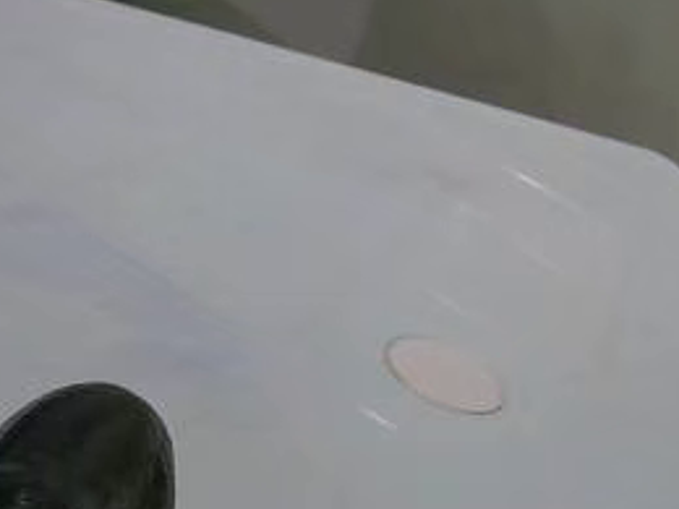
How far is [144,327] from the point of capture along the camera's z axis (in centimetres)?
35.8

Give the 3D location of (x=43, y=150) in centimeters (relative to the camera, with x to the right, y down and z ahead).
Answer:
(-12.2, -4.2, 46.2)

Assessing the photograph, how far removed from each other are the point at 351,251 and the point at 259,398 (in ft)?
0.47

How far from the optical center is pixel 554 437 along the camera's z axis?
1.253 ft

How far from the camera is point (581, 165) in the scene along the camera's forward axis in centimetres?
76.8

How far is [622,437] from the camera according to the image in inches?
15.72

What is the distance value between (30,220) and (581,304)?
259mm

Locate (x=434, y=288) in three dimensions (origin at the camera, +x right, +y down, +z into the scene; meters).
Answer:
(0.043, 0.015, 0.470)

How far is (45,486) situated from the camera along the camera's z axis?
0.255ft

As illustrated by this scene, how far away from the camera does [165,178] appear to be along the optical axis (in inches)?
18.83

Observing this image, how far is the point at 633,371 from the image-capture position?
1.515ft

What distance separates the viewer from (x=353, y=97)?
71.4 cm

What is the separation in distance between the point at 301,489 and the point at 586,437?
0.439 feet

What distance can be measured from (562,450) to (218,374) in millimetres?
127

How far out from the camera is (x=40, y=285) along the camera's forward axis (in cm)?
36.1

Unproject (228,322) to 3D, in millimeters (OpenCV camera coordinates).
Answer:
(-38, 24, 380)
